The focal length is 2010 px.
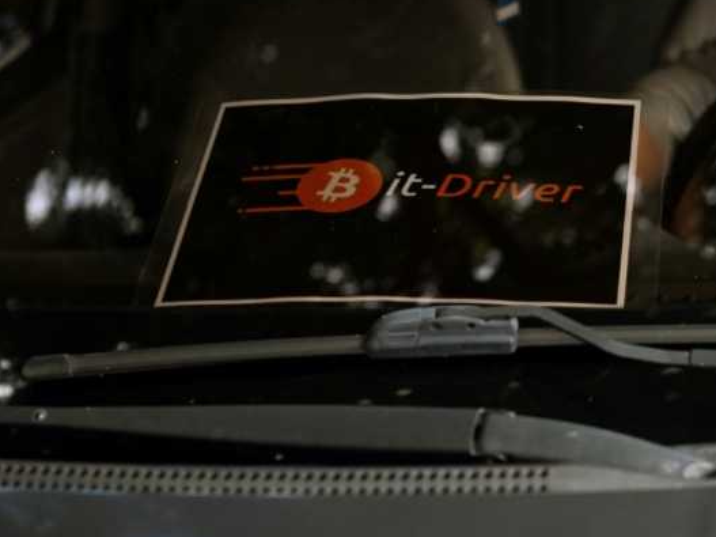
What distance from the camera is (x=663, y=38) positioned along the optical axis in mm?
2659

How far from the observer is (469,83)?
2392mm

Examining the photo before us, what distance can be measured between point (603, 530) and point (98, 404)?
21.4 inches

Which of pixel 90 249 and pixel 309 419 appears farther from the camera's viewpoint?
pixel 90 249

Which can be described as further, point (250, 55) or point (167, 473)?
point (250, 55)

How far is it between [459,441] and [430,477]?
5cm

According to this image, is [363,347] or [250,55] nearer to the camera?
[363,347]

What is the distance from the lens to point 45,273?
2256 millimetres

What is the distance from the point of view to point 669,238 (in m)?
2.16

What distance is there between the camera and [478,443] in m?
1.86

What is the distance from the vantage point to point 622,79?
8.35 feet

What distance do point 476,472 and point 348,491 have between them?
4.6 inches

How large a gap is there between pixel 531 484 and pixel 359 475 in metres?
0.16

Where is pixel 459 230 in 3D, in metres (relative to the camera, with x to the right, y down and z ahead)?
(0.11, -0.04, 2.16)

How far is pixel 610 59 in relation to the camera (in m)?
2.60

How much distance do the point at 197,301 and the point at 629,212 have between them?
0.47m

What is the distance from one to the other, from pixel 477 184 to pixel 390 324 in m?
0.27

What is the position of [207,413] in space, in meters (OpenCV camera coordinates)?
(-0.14, 0.14, 1.95)

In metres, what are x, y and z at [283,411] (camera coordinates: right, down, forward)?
(-0.07, 0.14, 1.94)

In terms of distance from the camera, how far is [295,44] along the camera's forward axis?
254 cm

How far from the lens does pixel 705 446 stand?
6.09ft
